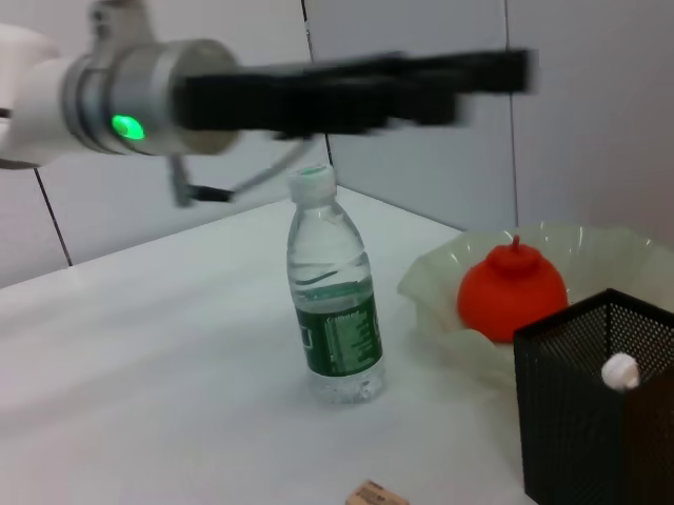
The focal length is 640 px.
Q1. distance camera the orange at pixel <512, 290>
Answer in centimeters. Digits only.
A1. 50.5

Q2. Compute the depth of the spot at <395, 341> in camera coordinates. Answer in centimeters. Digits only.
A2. 55.1

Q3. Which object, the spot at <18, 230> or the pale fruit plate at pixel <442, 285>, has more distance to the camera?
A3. spot at <18, 230>

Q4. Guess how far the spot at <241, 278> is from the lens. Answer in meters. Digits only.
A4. 0.727

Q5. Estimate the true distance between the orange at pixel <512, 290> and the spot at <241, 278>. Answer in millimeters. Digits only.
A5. 334

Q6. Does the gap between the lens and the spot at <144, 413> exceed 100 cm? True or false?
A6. False

